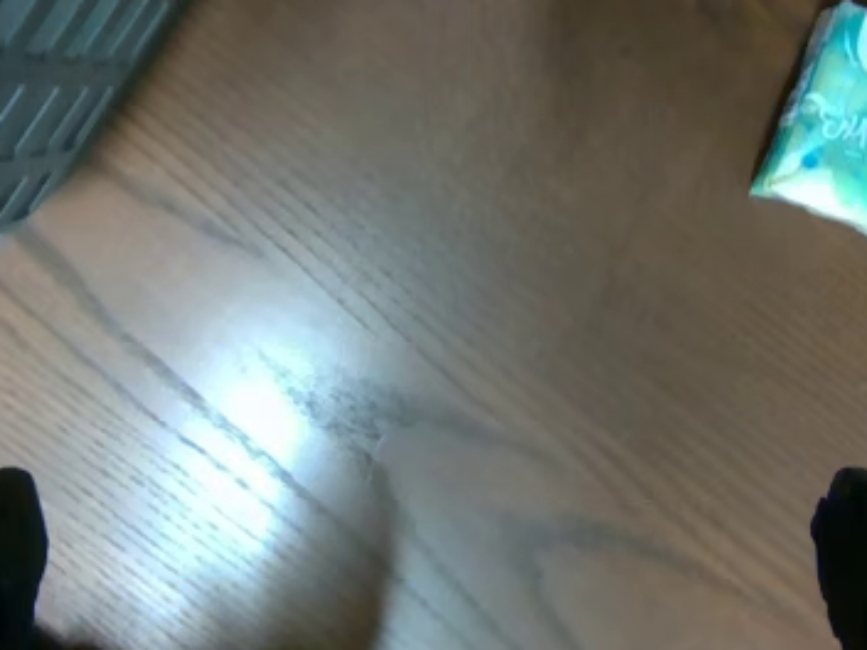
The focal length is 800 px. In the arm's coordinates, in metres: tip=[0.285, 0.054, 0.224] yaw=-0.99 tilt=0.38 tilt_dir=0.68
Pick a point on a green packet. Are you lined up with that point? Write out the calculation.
Green packet: pixel (855, 151)
Going straight down, the gripper lands at: (441, 273)
Error right in the image ≈ 0.148 m
Error up in the image ≈ 0.051 m
Image right, in the arm's axes = (cos(yaw), sin(yaw)) = (cos(-0.99), sin(-0.99)) = (0.549, -0.836)
Image up, in the arm's axes = (-sin(yaw), cos(yaw)) = (0.836, 0.549)
Move = error right × image right + error up × image up = 0.148 × (0.549, -0.836) + 0.051 × (0.836, 0.549) = (0.124, -0.096) m
Target = tip + move = (0.285, 0.054) + (0.124, -0.096) = (0.409, -0.042) m
Distance to move = √(0.124² + (-0.096)²) = 0.157 m
Lined up (within 0.02 m)? 0.157 ≥ 0.02, so no
